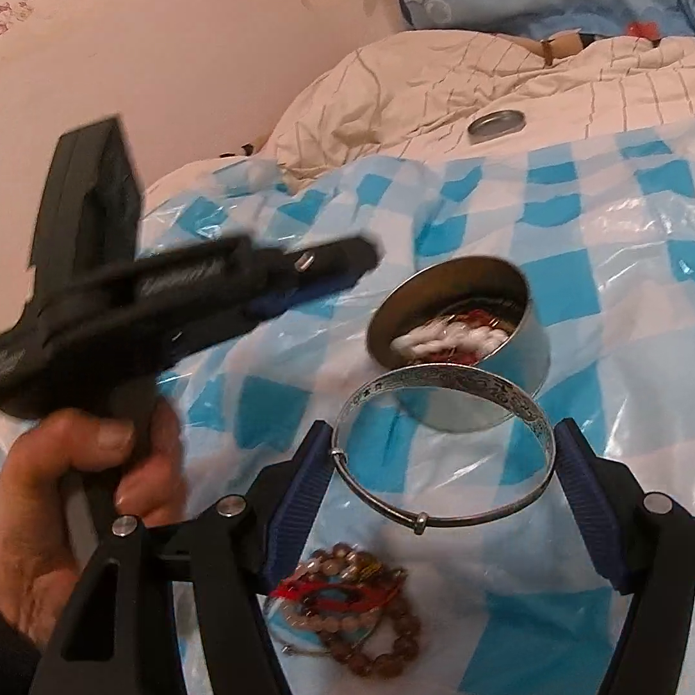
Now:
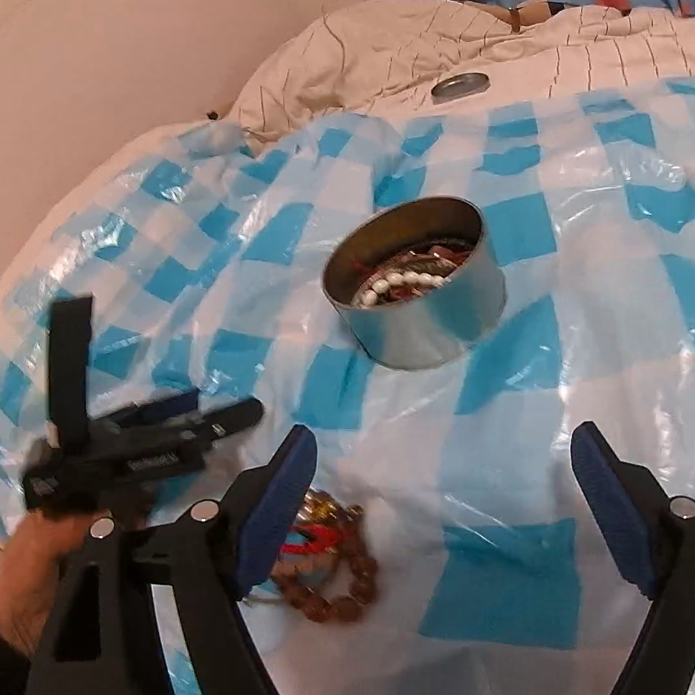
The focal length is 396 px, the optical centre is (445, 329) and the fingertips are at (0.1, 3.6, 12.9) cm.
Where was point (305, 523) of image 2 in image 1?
[349, 582]
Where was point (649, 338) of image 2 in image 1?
[691, 413]
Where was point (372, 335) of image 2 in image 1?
[415, 395]
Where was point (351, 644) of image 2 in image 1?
out of view
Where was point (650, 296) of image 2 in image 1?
[692, 366]
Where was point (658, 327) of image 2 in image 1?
out of view
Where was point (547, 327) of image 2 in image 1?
[591, 396]
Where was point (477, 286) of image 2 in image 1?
[522, 351]
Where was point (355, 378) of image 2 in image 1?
[399, 439]
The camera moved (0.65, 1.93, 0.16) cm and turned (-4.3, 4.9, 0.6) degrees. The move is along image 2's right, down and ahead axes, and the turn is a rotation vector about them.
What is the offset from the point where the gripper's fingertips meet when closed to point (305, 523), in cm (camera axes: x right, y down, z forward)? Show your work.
Same point in image 1: (349, 582)
Lens distortion: too large to triangulate
Estimated depth: about 16.2 cm
Right of the camera: about -6.6 cm
Down from the camera: about 9.1 cm
Offset = (right, down, depth) - fingertips = (-6.6, 9.1, 16.2) - (0.1, 3.6, 12.9) = (-6.7, 5.5, 3.3) cm
Between the fingers? no
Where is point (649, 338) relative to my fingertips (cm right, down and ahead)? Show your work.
Same point in image 1: (691, 413)
Lens distortion: too large to triangulate
Estimated depth: about 14.9 cm
Right of the camera: about 8.5 cm
Down from the camera: about 0.4 cm
Offset = (right, down, depth) - fingertips = (8.5, 0.4, 14.9) - (0.1, 3.6, 12.9) = (8.4, -3.2, 2.0) cm
Between the fingers? no
